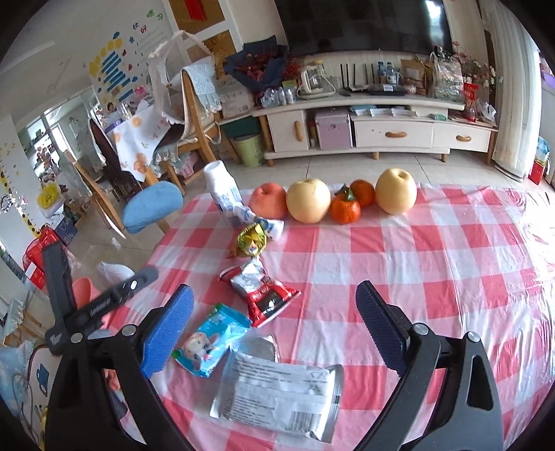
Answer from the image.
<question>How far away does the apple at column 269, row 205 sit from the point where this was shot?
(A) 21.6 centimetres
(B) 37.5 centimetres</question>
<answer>B</answer>
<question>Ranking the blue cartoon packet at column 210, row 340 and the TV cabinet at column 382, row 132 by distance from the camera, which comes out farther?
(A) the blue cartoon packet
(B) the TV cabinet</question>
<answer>B</answer>
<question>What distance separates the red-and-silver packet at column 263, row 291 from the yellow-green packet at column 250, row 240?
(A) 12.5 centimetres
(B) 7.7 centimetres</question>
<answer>B</answer>
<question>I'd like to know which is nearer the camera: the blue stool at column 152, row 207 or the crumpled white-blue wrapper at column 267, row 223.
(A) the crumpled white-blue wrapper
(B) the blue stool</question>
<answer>A</answer>
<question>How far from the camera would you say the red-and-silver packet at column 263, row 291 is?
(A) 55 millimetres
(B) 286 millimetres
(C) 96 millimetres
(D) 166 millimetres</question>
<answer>B</answer>
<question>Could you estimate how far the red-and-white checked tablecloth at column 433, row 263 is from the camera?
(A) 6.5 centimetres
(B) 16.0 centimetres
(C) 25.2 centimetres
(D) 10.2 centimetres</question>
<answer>C</answer>
